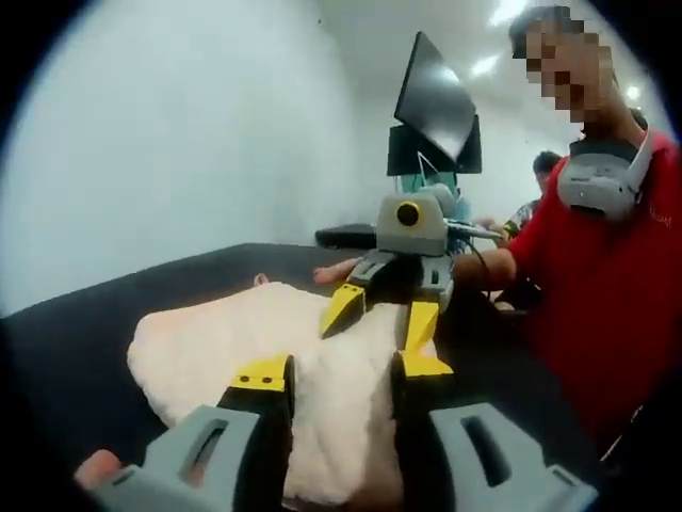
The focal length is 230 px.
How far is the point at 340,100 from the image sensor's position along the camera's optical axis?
58.94 inches

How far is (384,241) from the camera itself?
24.9 cm

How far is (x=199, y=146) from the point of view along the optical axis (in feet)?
1.615

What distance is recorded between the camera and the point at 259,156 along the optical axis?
2.565 ft

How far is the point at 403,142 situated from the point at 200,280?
4.467ft

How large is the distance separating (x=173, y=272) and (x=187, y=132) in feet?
1.254

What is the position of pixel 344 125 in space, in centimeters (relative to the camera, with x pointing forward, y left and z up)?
(163.6, 1.9, 106.7)

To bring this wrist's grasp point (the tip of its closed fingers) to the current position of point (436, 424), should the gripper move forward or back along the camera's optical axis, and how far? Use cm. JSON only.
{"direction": "back", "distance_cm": 7.7}

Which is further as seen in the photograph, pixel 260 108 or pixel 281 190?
pixel 281 190

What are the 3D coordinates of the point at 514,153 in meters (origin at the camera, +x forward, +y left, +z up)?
(2.051, -2.114, 1.295)

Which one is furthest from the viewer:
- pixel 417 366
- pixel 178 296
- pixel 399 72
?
pixel 399 72

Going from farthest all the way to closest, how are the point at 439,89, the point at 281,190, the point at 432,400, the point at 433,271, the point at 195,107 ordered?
the point at 281,190, the point at 439,89, the point at 195,107, the point at 433,271, the point at 432,400

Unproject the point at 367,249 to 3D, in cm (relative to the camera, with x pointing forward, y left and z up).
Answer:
(145.4, -12.9, 4.2)

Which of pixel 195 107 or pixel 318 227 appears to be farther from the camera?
pixel 318 227

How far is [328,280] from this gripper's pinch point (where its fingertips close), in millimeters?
139

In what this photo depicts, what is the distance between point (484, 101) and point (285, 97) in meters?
2.625

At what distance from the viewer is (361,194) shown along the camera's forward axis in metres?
2.230

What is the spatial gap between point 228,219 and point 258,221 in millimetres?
164

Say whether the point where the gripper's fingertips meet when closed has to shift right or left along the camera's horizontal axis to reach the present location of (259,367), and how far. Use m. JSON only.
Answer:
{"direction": "left", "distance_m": 0.039}

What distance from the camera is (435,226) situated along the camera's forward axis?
224 mm

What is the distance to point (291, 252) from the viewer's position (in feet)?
2.084

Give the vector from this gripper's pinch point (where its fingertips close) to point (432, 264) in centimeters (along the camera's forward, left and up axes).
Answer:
(9.5, -8.9, 4.2)

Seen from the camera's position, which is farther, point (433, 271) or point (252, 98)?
point (252, 98)

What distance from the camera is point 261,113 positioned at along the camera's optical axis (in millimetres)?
733

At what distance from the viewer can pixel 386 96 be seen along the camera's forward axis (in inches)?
79.60

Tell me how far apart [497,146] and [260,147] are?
9.006 ft

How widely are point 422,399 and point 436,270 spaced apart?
16.0cm
